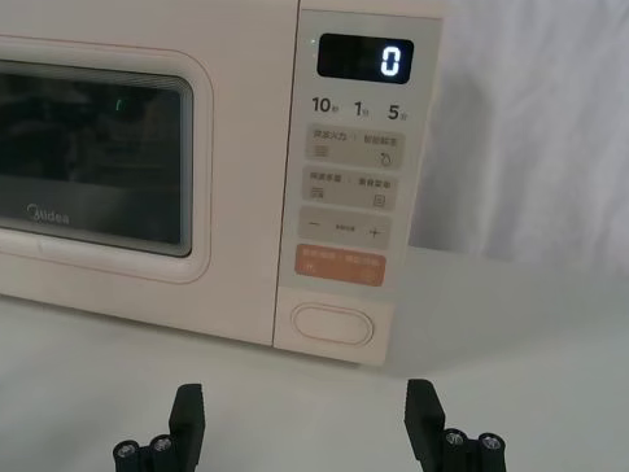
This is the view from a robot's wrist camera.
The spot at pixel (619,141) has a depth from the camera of 60.7 centimetres.
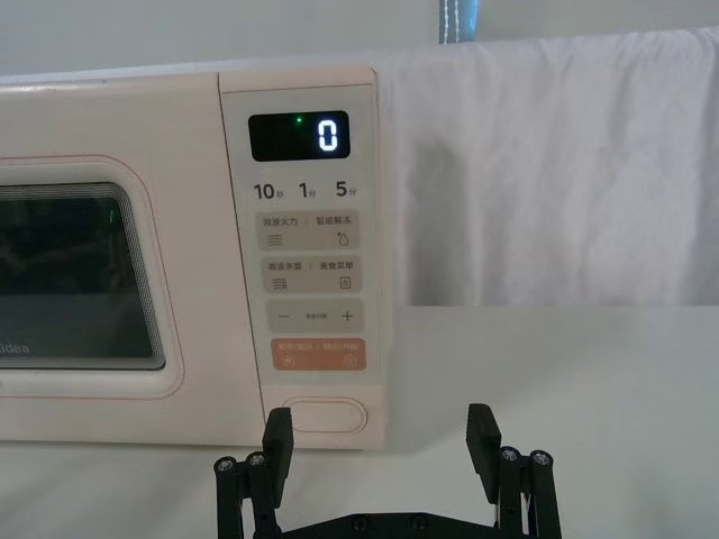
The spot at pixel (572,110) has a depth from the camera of 53.0 centimetres.
